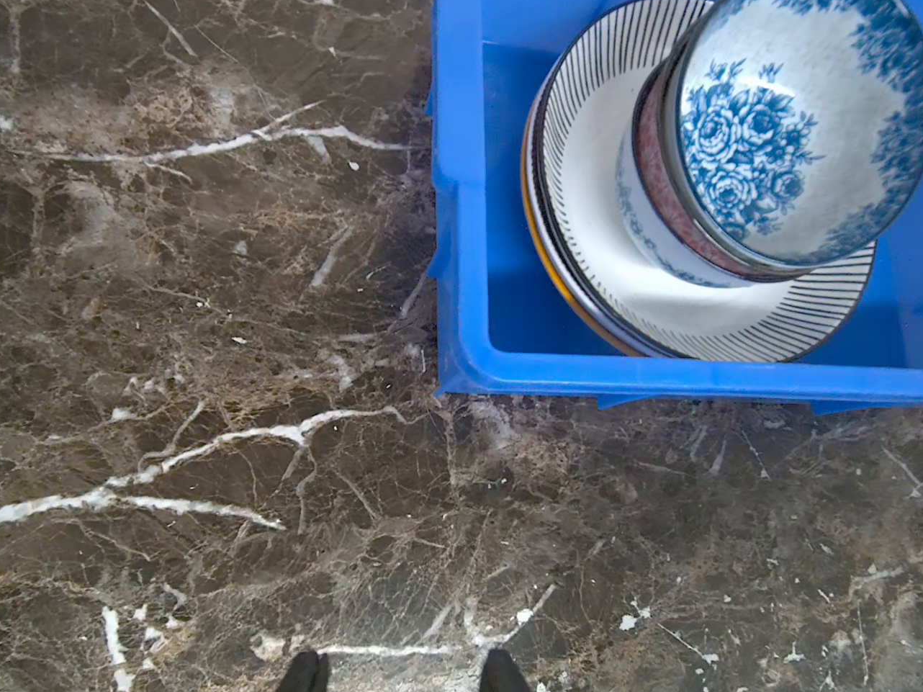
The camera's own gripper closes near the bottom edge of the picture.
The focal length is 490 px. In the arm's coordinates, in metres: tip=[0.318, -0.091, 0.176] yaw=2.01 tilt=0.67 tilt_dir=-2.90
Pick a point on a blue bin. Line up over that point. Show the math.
Blue bin: at (689, 380)
Going straight down, the gripper lands at: (345, 570)
Gap right in the picture ≈ 0.131 m
Gap up in the picture ≈ 0.078 m
Picture right, in the arm's axes = (cos(yaw), sin(yaw)) = (cos(2.01), sin(2.01)) = (-0.425, 0.905)
Picture up, in the arm's axes = (-sin(yaw), cos(yaw)) = (-0.905, -0.425)
Move = gap right × picture right + gap up × picture up = 0.131 × (-0.425, 0.905) + 0.078 × (-0.905, -0.425) = (-0.126, 0.085) m
New position = tip + move = (0.318, -0.091) + (-0.126, 0.085) = (0.192, -0.006) m
Distance to move = √((-0.126)² + 0.085²) = 0.152 m
Already lined up (within 0.02 m)? 0.152 ≥ 0.02, so no
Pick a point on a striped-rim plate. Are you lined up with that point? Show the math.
Striped-rim plate: at (689, 302)
Going straight down, the gripper lands at: (345, 570)
Gap right in the picture ≈ 0.191 m
Gap up in the picture ≈ 0.138 m
Picture right, in the arm's axes = (cos(yaw), sin(yaw)) = (cos(2.01), sin(2.01)) = (-0.425, 0.905)
Picture up, in the arm's axes = (-sin(yaw), cos(yaw)) = (-0.905, -0.425)
Move = gap right × picture right + gap up × picture up = 0.191 × (-0.425, 0.905) + 0.138 × (-0.905, -0.425) = (-0.206, 0.114) m
New position = tip + move = (0.318, -0.091) + (-0.206, 0.114) = (0.112, 0.023) m
Distance to move = √((-0.206)² + 0.114²) = 0.235 m
Lined up (within 0.02 m)? 0.235 ≥ 0.02, so no
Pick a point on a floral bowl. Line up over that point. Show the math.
Floral bowl: at (800, 115)
Going straight down, the gripper lands at: (345, 570)
Gap right in the picture ≈ 0.215 m
Gap up in the picture ≈ 0.209 m
Picture right, in the arm's axes = (cos(yaw), sin(yaw)) = (cos(2.01), sin(2.01)) = (-0.425, 0.905)
Picture up, in the arm's axes = (-sin(yaw), cos(yaw)) = (-0.905, -0.425)
Move = gap right × picture right + gap up × picture up = 0.215 × (-0.425, 0.905) + 0.209 × (-0.905, -0.425) = (-0.281, 0.106) m
New position = tip + move = (0.318, -0.091) + (-0.281, 0.106) = (0.037, 0.015) m
Distance to move = √((-0.281)² + 0.106²) = 0.300 m
Already lined up (within 0.02 m)? 0.300 ≥ 0.02, so no
